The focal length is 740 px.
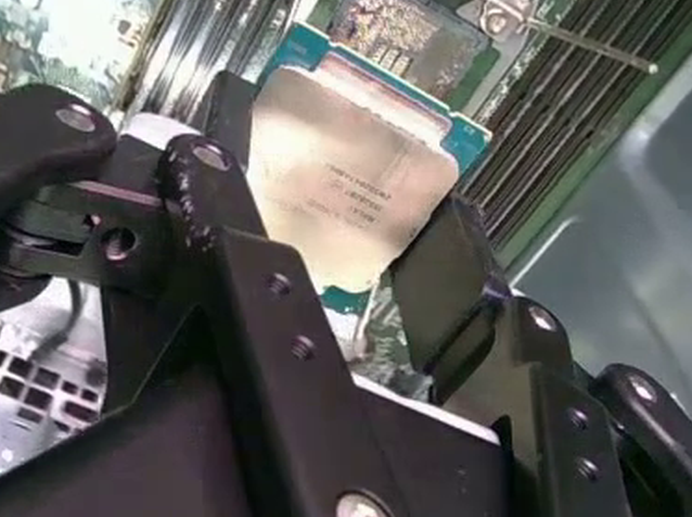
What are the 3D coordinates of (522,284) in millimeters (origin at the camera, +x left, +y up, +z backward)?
(-71, -10, -306)

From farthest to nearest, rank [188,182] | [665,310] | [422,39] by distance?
[422,39]
[665,310]
[188,182]

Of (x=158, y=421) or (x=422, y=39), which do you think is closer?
(x=158, y=421)

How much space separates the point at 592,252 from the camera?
0.894 feet

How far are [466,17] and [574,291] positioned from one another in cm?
10.5

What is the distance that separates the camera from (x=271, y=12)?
24.8 centimetres

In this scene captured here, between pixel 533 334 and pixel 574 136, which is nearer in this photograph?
pixel 533 334

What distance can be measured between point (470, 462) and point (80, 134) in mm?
68

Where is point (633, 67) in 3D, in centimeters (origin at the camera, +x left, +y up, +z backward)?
(-10.2, 6.8, -26.5)

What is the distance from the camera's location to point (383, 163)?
5.77 inches

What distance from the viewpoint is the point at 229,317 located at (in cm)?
8.1

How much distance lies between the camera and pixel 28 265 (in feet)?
0.323

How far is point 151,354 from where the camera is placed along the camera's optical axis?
10.1 centimetres

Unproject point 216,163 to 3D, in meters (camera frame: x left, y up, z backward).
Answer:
(0.020, 0.015, -0.113)

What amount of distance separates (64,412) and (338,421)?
0.979 feet

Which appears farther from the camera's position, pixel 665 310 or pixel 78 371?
pixel 78 371

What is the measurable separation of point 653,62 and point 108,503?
0.841 ft

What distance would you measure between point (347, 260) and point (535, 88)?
0.141 m

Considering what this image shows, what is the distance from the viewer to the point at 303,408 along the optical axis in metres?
0.073

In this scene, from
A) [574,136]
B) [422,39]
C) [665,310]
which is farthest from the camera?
[574,136]

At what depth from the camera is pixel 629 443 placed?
0.115 m

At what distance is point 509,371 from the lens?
112mm

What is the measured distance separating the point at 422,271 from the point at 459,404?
0.038 m
